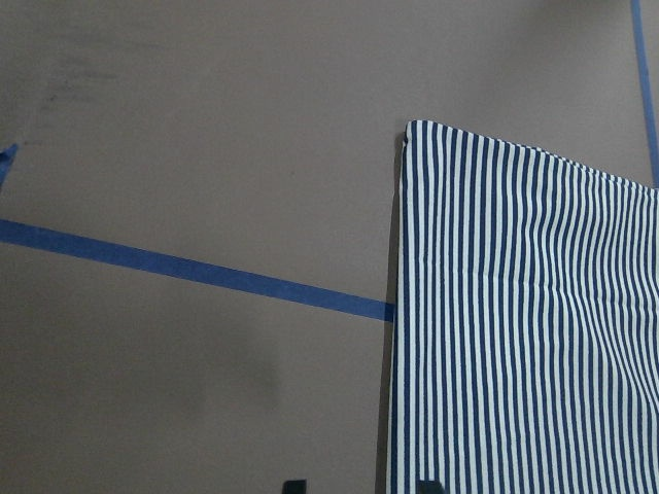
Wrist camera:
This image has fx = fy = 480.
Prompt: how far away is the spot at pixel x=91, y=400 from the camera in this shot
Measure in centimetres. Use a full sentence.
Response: The z-distance from the camera to the spot at pixel x=91, y=400 is 20.3 cm.

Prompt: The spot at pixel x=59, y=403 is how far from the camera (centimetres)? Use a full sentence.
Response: The depth of the spot at pixel x=59, y=403 is 20.0 cm.

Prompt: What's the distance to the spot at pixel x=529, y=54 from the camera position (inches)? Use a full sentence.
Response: The camera sees the spot at pixel x=529, y=54 at a depth of 13.7 in.

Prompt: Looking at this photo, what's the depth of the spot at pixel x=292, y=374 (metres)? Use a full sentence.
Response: From where the picture was taken, the spot at pixel x=292, y=374 is about 0.230 m away.

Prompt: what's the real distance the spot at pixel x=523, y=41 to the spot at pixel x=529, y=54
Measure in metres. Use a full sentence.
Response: The distance separating the spot at pixel x=523, y=41 and the spot at pixel x=529, y=54 is roughly 0.011 m.

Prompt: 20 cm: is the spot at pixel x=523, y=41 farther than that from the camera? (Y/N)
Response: Y

